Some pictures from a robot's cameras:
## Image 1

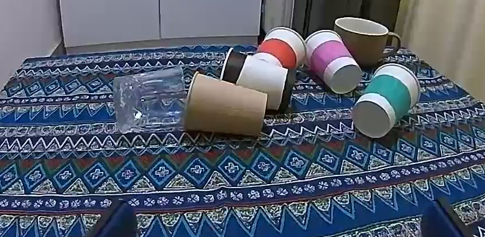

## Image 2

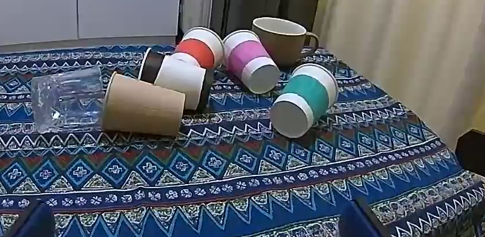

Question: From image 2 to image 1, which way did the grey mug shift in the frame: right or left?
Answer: Right.

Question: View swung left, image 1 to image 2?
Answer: No.

